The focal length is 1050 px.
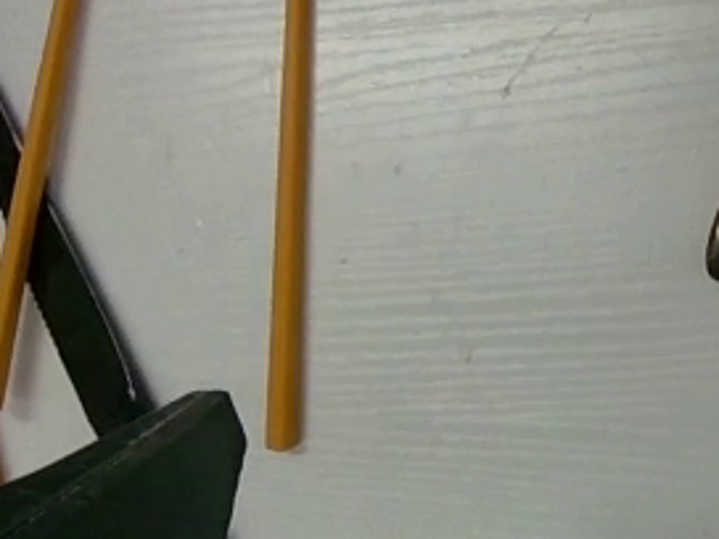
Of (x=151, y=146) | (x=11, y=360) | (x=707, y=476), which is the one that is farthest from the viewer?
(x=11, y=360)

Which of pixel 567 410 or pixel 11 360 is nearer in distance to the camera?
pixel 567 410

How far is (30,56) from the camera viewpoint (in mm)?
327

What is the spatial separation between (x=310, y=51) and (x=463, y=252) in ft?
0.23

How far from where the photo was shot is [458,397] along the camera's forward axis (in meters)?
0.27

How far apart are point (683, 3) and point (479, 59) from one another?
53 millimetres

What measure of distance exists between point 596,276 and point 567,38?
0.06m

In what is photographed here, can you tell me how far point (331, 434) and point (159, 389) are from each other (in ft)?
0.18

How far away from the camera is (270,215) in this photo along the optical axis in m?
0.29

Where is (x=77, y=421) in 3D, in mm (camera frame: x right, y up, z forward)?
(-80, -44, 320)

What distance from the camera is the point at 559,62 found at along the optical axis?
0.26 meters

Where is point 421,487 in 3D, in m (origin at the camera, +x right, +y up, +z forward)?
(0.017, -0.057, 0.272)

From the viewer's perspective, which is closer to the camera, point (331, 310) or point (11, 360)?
point (331, 310)

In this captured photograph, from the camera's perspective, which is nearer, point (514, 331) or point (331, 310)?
point (514, 331)

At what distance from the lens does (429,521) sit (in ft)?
0.89

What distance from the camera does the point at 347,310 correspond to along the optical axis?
0.28 m

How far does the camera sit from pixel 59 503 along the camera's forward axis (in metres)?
0.11

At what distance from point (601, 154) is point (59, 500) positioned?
0.17m

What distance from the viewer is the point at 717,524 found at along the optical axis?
0.778ft

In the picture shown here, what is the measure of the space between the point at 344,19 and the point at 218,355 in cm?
9.8

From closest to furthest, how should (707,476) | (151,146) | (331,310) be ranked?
(707,476) < (331,310) < (151,146)

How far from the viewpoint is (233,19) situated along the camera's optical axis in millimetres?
296

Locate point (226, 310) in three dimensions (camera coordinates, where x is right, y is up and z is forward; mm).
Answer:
(-36, -11, 297)
